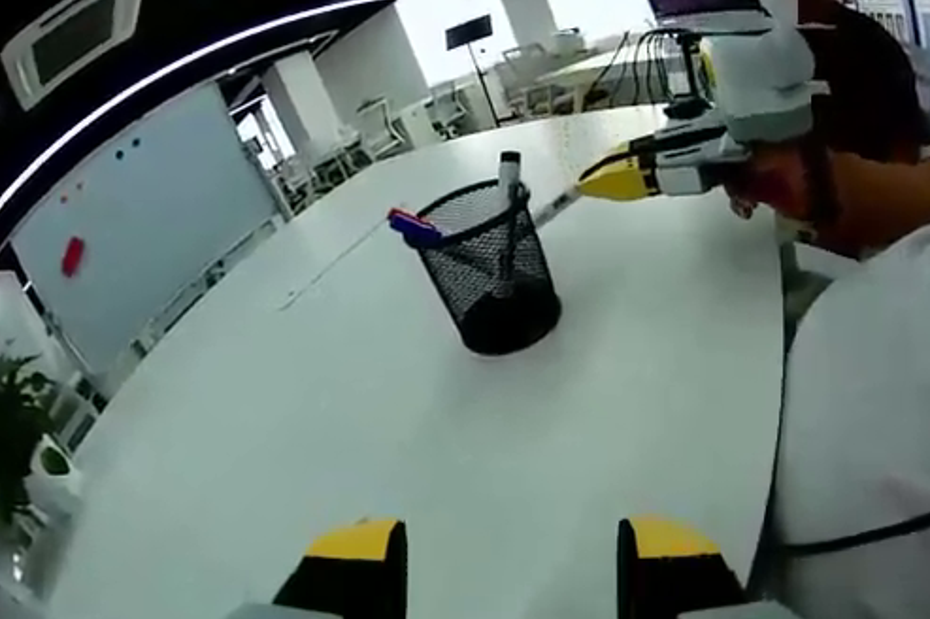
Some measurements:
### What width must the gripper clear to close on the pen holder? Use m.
0.073 m

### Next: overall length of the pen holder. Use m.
0.126 m

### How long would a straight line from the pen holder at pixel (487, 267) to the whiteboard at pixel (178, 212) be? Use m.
1.275 m

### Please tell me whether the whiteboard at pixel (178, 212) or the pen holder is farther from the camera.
The whiteboard

